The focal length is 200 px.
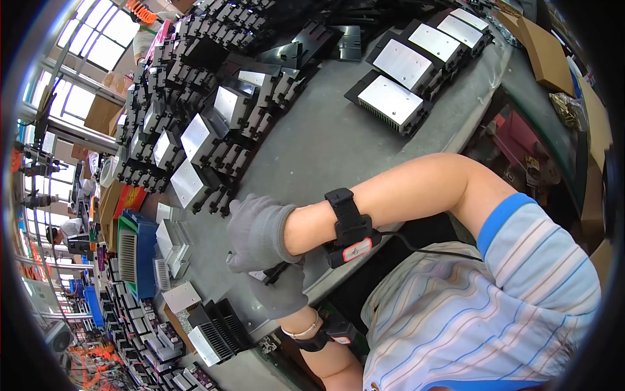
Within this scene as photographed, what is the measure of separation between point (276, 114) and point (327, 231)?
0.30 meters

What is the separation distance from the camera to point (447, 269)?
0.24m

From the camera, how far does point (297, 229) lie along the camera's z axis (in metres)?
0.18

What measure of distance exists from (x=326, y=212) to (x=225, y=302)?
361mm

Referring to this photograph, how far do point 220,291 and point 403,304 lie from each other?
15.06 inches

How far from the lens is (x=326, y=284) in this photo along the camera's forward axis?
1.068ft

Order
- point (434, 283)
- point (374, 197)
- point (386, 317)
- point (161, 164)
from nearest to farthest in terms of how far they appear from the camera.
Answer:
point (374, 197) < point (434, 283) < point (386, 317) < point (161, 164)

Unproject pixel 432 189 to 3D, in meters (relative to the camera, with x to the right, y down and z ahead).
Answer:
(0.118, -0.005, 0.172)

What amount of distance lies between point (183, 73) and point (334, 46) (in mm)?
435

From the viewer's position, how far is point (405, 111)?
25.2 cm

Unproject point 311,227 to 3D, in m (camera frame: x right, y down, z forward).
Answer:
(-0.001, 0.030, 0.181)

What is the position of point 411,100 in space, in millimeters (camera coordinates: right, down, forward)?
(149, -142, 250)

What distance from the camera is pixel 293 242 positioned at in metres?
0.18

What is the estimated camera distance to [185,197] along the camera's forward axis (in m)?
0.31

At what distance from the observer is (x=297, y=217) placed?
0.634ft

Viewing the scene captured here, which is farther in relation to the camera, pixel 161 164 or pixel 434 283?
pixel 161 164

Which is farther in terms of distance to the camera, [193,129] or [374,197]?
[193,129]

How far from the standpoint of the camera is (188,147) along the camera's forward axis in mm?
299

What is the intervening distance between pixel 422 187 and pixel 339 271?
209 mm

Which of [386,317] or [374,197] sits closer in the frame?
[374,197]

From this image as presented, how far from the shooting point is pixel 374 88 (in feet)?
0.90

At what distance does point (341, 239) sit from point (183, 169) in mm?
329

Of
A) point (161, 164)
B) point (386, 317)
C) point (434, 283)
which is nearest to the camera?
point (434, 283)
